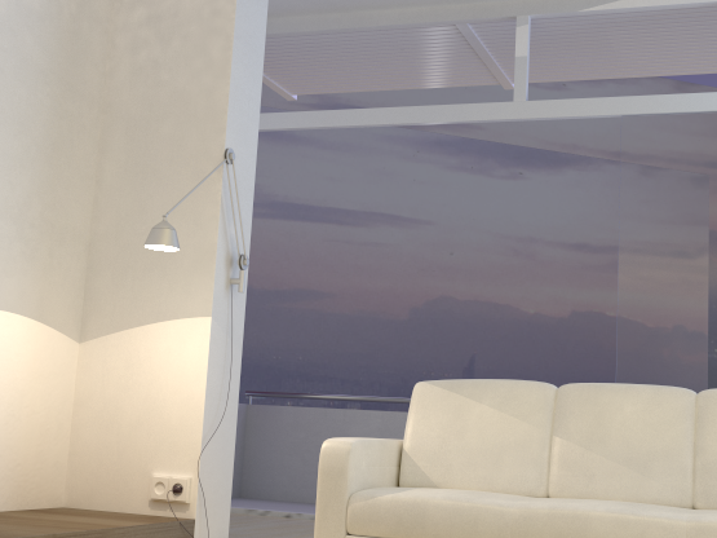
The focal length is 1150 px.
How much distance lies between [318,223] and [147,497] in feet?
23.7

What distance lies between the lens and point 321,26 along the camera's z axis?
833 centimetres

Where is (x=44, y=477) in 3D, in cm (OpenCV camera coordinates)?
(-146, 97, 535)

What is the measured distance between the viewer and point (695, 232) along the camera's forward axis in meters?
7.21

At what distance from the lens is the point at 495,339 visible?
42.4ft

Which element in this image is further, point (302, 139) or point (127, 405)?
point (302, 139)

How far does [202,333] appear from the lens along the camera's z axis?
17.7 feet

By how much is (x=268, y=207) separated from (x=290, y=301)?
1.03 meters

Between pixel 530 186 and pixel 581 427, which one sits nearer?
pixel 581 427

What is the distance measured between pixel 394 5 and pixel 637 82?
23.8 feet

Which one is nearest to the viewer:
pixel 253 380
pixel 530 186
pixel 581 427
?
pixel 581 427

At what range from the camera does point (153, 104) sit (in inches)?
223

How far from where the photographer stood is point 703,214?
7213 mm

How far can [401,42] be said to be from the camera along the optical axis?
855cm

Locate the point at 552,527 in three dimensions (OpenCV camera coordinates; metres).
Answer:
(0.69, 0.92, 4.12)

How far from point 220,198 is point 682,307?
128 inches

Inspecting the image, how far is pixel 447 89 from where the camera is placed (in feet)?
44.5

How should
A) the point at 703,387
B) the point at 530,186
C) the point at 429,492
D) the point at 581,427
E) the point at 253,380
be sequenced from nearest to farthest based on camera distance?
the point at 429,492 < the point at 581,427 < the point at 703,387 < the point at 253,380 < the point at 530,186

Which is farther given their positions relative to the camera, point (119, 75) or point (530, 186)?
point (530, 186)

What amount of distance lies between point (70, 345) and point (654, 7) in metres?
4.41

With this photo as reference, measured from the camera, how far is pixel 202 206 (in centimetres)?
549

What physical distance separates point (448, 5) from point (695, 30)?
173 cm

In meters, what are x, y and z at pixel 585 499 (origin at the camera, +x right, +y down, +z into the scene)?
(0.87, 0.88, 4.40)
